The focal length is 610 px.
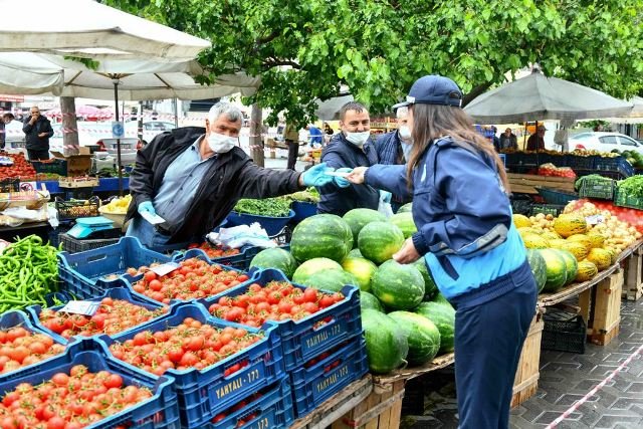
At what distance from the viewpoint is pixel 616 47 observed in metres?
8.61

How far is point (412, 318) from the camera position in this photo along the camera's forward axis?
400 centimetres

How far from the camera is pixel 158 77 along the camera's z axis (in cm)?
1203

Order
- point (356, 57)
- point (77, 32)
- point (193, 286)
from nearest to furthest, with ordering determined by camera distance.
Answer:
point (193, 286)
point (77, 32)
point (356, 57)

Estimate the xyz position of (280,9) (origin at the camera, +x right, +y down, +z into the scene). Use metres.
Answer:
(-0.58, -2.94, 8.76)

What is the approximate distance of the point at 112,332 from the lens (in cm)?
312

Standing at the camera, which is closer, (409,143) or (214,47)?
(409,143)

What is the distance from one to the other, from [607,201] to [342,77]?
14.0 feet

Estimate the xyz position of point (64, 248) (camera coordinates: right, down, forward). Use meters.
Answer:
(-2.67, 0.36, 6.36)

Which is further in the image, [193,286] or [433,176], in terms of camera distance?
[193,286]

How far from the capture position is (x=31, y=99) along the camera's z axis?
33.7 metres

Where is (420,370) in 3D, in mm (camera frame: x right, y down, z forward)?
(623, 981, 3842)

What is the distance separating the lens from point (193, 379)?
2.55m

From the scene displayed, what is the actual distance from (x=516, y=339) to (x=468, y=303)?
0.30 m

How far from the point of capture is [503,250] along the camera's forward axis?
2.92m

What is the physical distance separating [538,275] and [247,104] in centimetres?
757

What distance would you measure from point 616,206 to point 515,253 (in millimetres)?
6505

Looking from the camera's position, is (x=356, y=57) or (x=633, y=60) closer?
(x=356, y=57)

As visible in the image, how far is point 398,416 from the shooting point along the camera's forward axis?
3.96 meters

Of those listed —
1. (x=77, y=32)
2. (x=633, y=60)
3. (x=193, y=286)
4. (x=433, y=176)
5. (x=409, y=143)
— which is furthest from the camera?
(x=633, y=60)

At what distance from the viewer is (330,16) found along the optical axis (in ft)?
27.4

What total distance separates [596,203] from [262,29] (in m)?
5.54

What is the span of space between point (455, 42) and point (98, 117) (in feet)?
93.4
